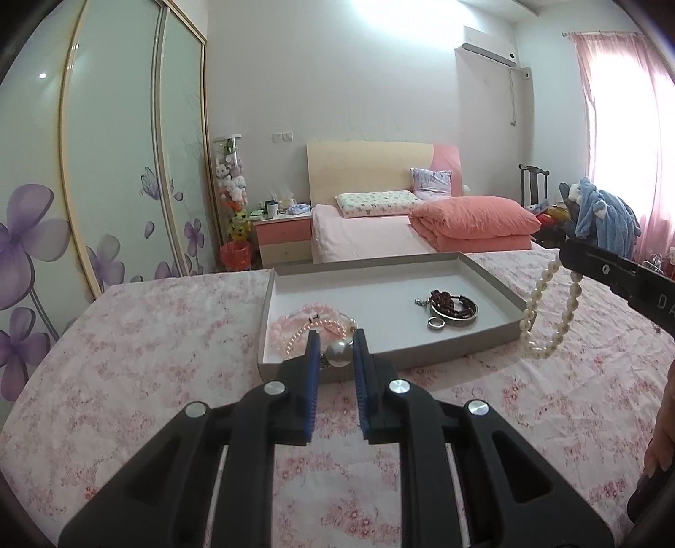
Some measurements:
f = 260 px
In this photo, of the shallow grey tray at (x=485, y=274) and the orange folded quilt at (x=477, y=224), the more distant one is the orange folded quilt.
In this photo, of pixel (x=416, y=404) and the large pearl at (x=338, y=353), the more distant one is the large pearl at (x=338, y=353).
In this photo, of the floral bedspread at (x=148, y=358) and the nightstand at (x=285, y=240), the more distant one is the nightstand.
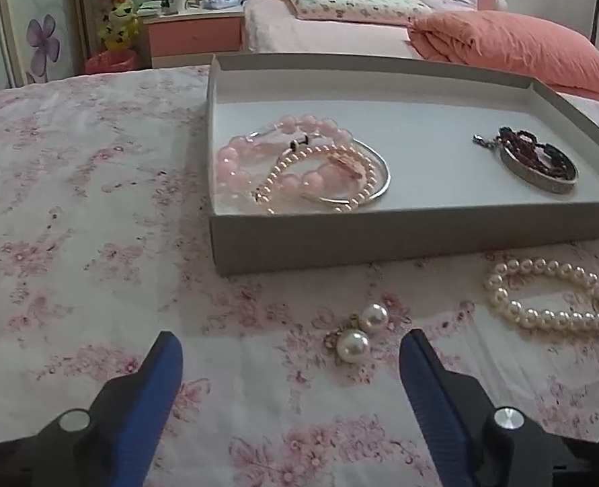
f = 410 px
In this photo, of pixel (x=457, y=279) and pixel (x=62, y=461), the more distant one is pixel (x=457, y=279).
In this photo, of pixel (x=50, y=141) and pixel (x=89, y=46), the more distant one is pixel (x=89, y=46).
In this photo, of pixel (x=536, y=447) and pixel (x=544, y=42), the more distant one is pixel (x=544, y=42).
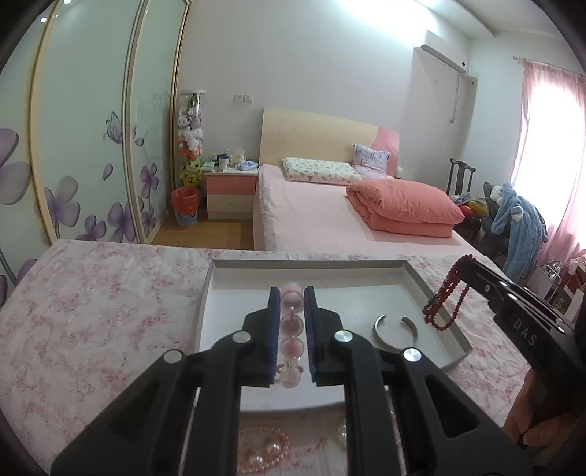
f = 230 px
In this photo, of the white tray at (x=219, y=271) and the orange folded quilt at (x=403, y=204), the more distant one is the orange folded quilt.
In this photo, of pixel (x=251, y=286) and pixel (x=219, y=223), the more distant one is pixel (x=219, y=223).
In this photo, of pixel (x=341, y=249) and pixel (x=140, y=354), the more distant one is pixel (x=341, y=249).
